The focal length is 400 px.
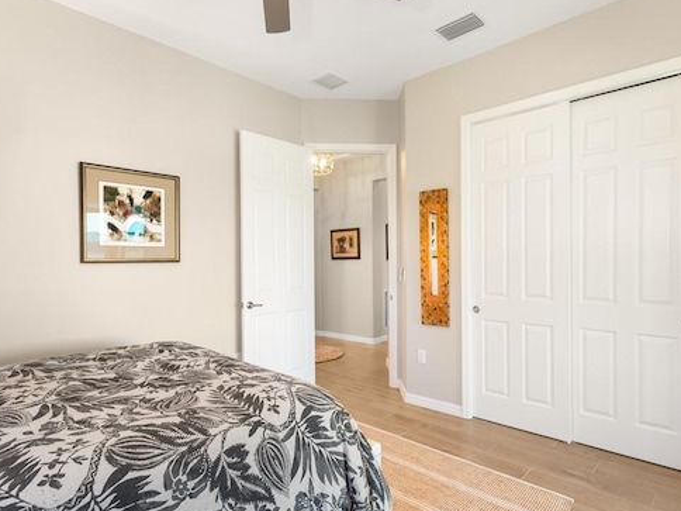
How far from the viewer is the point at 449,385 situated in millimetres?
3132

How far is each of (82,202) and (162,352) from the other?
110 centimetres

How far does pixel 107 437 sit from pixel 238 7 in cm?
238

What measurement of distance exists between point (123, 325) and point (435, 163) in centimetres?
252

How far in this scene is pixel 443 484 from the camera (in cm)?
209

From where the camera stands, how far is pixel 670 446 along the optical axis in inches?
85.3

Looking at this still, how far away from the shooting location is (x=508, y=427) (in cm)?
282

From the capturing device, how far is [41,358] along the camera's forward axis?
2.22 m

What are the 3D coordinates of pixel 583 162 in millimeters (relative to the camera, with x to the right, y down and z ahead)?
(1551, -589, 2511)

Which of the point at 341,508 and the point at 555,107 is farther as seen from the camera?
the point at 555,107

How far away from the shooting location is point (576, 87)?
2491 mm

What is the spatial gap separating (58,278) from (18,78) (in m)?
1.09

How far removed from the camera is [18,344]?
2236 mm

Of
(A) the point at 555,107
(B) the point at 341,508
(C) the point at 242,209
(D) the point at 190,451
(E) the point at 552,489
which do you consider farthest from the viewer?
(C) the point at 242,209

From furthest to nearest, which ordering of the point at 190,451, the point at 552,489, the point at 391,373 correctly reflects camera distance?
1. the point at 391,373
2. the point at 552,489
3. the point at 190,451

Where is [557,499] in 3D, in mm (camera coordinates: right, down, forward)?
(1089, 1218, 1920)

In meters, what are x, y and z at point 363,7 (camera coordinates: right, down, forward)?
(0.15, -1.46, 2.44)

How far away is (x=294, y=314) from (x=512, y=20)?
8.76 ft

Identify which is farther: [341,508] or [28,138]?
[28,138]

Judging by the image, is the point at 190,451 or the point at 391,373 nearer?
the point at 190,451

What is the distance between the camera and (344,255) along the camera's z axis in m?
6.31

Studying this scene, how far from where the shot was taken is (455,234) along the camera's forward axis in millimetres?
3082

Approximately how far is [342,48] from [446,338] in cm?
230
